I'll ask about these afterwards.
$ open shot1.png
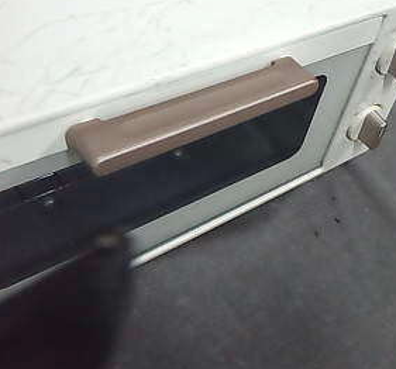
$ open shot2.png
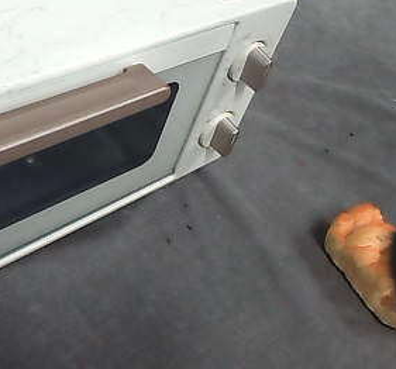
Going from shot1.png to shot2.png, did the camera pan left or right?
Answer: right
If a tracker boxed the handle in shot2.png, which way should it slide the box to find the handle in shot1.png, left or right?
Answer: right
